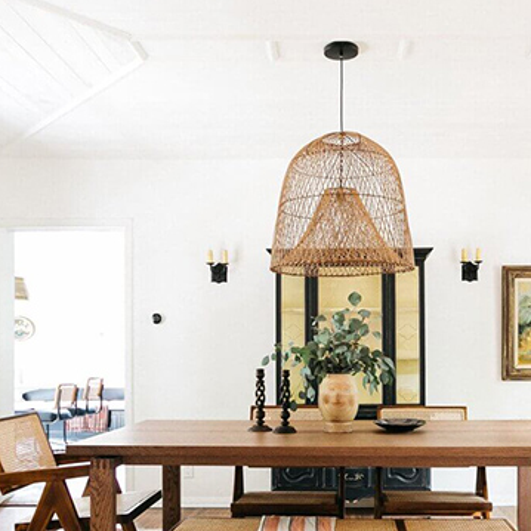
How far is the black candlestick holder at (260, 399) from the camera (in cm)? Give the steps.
Edge pixels: (263, 368), (256, 432)
Physical size ≈ 31.7 cm
Size in the image = √((263 - 256)² + (432 - 368)²) = 64 px
Focal length ≈ 680 px
Distance = focal length · physical size / size in the image = 680 · 31.7 / 64 = 336.8 cm
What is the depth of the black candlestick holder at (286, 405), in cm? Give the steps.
Edge pixels: (283, 370), (290, 434)
Physical size ≈ 30.3 cm
Size in the image = √((290 - 283)² + (434 - 370)²) = 64 px
Distance = focal length · physical size / size in the image = 680 · 30.3 / 64 = 321.9 cm
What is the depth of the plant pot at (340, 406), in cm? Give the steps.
Edge pixels: (338, 373), (338, 432)
Physical size ≈ 26.7 cm
Size in the image = 432 - 373 = 59 px
Distance = focal length · physical size / size in the image = 680 · 26.7 / 59 = 307.7 cm
